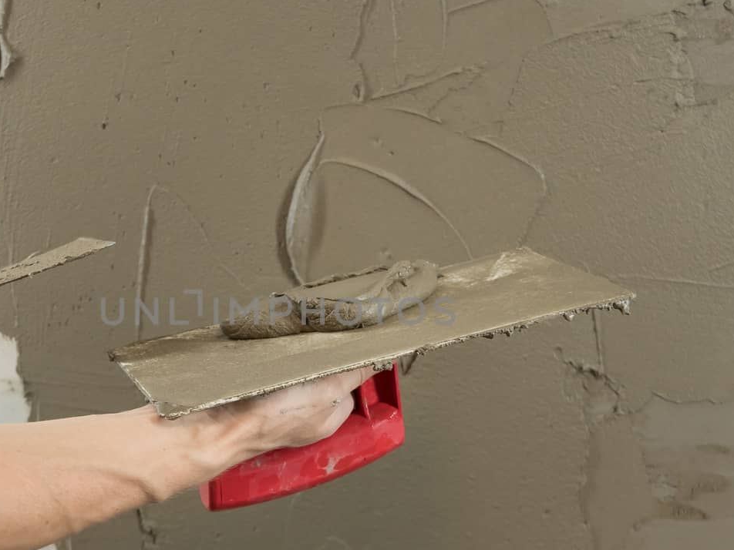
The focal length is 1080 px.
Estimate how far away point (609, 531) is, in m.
0.861
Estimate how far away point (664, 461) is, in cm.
84.5
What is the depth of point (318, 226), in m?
0.813
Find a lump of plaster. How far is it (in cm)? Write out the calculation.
Pixel: (338, 303)
Opposite edges: (225, 330), (437, 276)
Apparent size = sqrt((437 - 225)**2 + (330 - 276)**2) = 219 px
Physical size ~ 13.1 cm
Depth = focal length * physical size / apparent size = 1080 * 13.1 / 219 = 64.6 cm
